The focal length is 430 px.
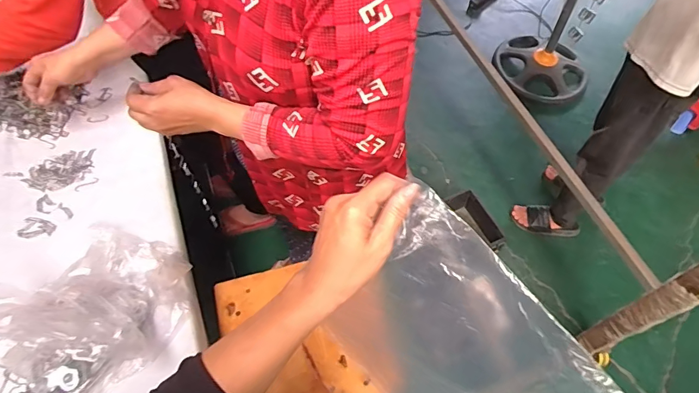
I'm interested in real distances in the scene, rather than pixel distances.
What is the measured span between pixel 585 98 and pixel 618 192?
62.0cm

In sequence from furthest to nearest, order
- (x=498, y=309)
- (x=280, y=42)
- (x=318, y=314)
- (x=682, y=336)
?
(x=682, y=336)
(x=498, y=309)
(x=280, y=42)
(x=318, y=314)

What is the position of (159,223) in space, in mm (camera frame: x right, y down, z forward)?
(-318, 46, 767)

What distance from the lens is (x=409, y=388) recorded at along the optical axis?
1.344 metres

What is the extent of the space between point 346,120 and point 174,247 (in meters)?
0.372

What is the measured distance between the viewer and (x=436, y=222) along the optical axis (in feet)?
1.181

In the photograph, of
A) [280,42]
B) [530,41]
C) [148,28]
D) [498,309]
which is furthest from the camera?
[530,41]

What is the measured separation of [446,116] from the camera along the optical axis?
1.951 metres

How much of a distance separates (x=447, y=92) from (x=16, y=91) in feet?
5.400

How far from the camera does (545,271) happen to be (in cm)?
168.1

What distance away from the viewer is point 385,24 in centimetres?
44.3

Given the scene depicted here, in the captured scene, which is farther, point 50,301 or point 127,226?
point 127,226

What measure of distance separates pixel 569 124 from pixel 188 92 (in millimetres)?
2071

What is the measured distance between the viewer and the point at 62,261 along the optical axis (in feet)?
2.428

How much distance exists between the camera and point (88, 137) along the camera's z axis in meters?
0.829

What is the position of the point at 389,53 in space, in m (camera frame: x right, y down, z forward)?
(0.046, -0.156, 0.464)

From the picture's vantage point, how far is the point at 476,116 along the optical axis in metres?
1.967

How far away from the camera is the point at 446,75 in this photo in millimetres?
2114

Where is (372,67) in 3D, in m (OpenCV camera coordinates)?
(0.027, -0.140, 0.465)

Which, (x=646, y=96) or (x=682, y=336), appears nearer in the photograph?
(x=646, y=96)

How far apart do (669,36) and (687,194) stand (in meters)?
1.429

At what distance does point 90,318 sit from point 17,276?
237 mm

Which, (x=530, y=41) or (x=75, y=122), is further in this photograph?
(x=530, y=41)
